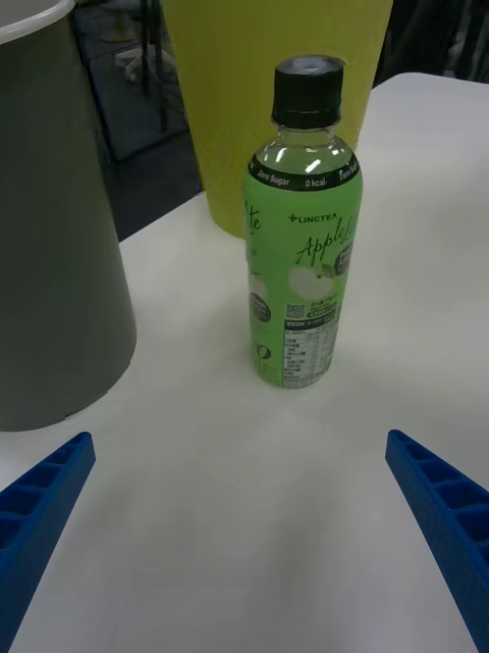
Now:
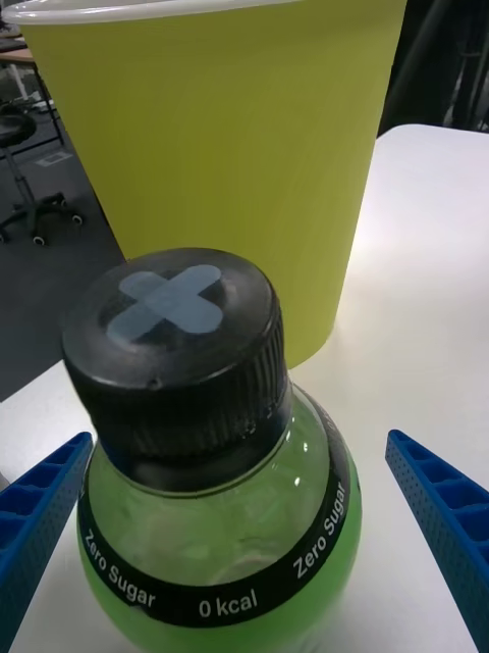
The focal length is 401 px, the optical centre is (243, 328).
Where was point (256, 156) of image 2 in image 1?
hidden
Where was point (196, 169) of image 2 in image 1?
[266, 65]
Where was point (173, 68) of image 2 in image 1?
out of view
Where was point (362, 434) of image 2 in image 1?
[358, 272]
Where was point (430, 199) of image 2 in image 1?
[421, 131]
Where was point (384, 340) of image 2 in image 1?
[377, 221]
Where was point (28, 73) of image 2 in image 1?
hidden
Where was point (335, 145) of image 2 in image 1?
[353, 55]
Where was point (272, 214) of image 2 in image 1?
hidden
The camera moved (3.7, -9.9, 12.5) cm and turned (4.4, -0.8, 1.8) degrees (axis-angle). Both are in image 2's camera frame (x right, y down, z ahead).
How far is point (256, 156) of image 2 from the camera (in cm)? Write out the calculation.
In image 1: hidden, so can't triangulate
Estimated depth ≈ 17.9 cm
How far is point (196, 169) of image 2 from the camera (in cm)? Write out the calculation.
In image 1: (266, 65)
Lens distortion: small
Corrected for the turn = (266, 65) rotated by (-4.4, 0.8, -1.8) degrees = (263, 106)
Shift in x = 263 − 196 = 67 px
Pixels from centre = 263 − 243 = 20 px
Depth = (focal length × move right − pixels from centre × move ahead) ÷ shift = (401 × 3.7 − 20 × 12.5) ÷ 67 = (1483.7 − 250) ÷ 67 = 1233.7 ÷ 67 = 18.4 cm
